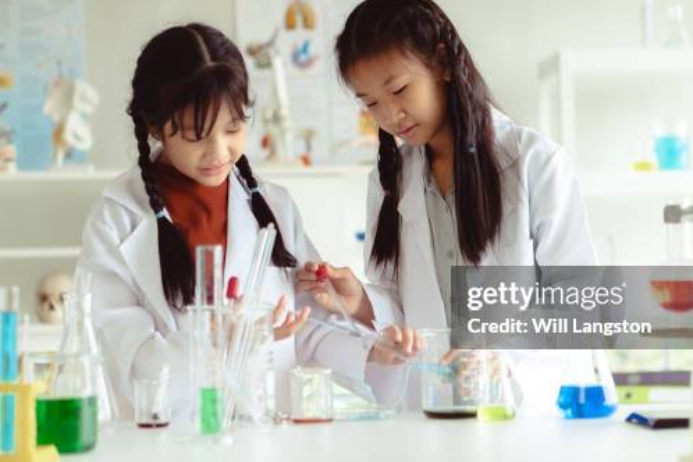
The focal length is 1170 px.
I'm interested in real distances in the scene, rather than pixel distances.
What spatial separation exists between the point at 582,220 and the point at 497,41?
2.28 metres

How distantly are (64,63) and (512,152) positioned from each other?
255cm

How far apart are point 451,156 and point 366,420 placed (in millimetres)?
637

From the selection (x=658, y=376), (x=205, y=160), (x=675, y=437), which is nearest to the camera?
(x=675, y=437)

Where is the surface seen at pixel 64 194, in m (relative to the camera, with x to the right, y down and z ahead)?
(-0.99, -0.13, 4.16)

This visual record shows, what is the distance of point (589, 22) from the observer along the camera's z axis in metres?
4.21

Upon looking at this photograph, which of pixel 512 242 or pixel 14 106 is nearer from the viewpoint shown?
pixel 512 242

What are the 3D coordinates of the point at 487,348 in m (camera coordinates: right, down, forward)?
(0.20, 0.17, 1.65)

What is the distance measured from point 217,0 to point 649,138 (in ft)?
5.34

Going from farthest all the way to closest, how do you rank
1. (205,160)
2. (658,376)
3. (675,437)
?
(658,376), (205,160), (675,437)

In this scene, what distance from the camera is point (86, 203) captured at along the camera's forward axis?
4155 mm

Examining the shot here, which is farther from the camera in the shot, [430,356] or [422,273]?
[422,273]

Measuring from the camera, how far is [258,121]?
4.13 metres

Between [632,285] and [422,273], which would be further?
[632,285]

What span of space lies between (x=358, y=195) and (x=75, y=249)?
3.23 ft

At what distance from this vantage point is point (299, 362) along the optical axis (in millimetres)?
1916

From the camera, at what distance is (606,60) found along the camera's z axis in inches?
150

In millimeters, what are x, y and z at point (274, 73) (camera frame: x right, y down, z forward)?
(-242, -533, 3966)

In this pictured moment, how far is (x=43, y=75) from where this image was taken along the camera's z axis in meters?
4.20

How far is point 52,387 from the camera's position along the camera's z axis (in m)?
1.38

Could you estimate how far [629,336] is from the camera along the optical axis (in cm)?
302

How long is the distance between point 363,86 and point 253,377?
0.65m

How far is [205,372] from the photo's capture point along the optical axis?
1.43m
